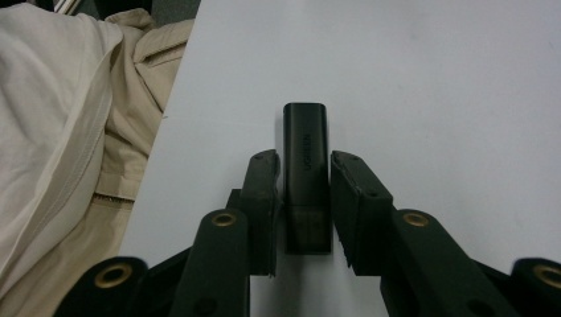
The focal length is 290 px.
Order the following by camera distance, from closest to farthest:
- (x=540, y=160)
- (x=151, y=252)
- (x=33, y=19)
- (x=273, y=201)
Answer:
(x=273, y=201)
(x=151, y=252)
(x=540, y=160)
(x=33, y=19)

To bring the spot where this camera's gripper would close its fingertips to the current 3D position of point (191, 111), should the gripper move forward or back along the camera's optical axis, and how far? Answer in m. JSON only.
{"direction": "forward", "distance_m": 0.021}

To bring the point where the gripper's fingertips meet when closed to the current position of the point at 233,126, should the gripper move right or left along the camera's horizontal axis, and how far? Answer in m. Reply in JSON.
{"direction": "left", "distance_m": 0.030}

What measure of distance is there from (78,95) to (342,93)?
17.1cm

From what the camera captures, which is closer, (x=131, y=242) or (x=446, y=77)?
(x=131, y=242)

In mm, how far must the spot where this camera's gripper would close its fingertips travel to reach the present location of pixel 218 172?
35

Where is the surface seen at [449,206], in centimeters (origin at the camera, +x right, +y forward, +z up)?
(6.7, 11.4, -1.9)

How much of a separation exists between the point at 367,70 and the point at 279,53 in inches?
1.83

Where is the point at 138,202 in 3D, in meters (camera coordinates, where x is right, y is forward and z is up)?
(-0.056, 0.112, -0.018)

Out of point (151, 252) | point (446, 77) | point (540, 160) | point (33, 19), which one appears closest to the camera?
point (151, 252)

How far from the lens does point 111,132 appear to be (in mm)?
207

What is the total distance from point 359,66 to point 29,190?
188 millimetres

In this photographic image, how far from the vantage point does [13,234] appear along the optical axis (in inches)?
5.76

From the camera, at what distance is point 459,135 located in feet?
0.426

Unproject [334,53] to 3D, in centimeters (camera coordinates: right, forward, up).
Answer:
(2.9, 15.3, 5.6)

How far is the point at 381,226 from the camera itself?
0.071m

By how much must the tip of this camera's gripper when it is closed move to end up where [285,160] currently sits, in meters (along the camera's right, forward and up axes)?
(-0.007, -0.014, 0.006)

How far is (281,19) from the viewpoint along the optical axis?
166mm

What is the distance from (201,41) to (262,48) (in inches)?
1.32

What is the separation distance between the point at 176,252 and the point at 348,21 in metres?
0.151

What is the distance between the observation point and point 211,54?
5.96 inches

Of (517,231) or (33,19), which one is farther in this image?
(33,19)

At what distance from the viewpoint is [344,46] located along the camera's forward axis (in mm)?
156

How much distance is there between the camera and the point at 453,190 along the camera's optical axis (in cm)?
11.7

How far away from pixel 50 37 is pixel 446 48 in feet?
0.887

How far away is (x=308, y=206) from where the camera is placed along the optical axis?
90mm

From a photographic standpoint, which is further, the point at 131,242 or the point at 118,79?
the point at 118,79
